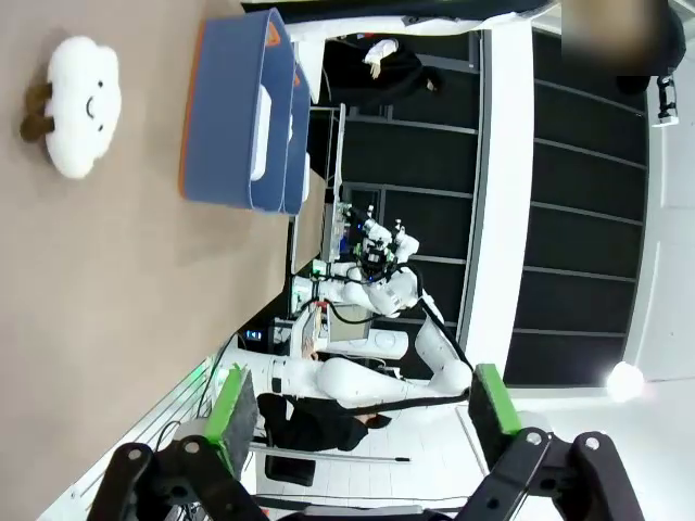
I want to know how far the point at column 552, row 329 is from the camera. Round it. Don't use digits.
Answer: four hundred fourteen centimetres
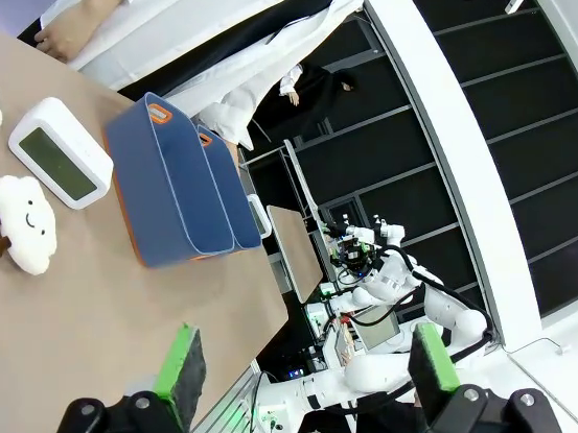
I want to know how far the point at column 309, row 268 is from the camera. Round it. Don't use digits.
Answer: two hundred fifty-two centimetres
